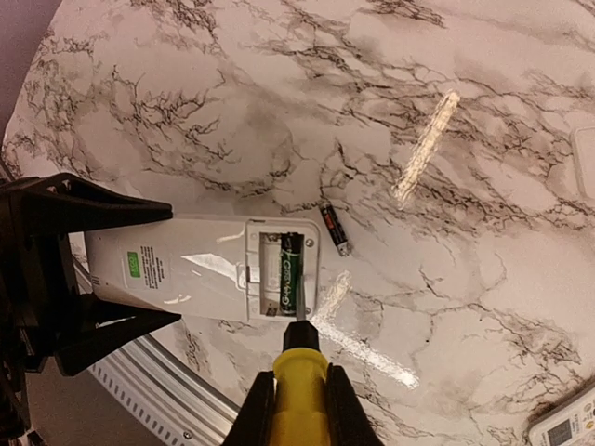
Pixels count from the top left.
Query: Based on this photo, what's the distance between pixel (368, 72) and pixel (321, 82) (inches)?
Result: 1.5
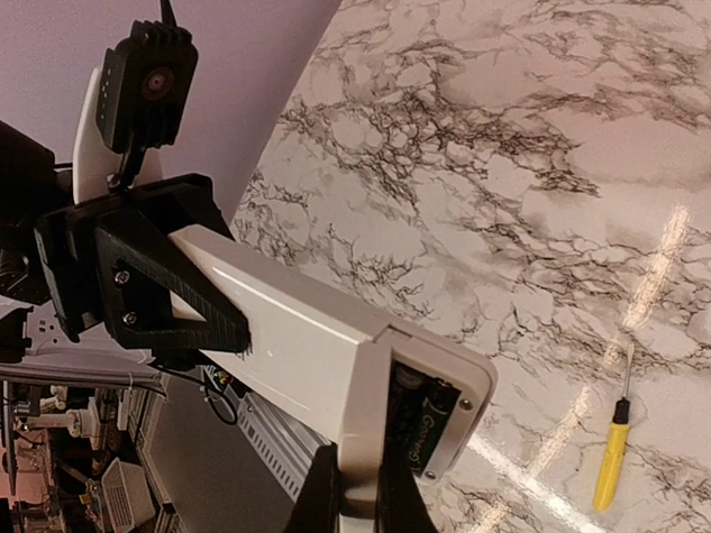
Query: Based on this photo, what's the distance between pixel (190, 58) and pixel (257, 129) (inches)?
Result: 24.0
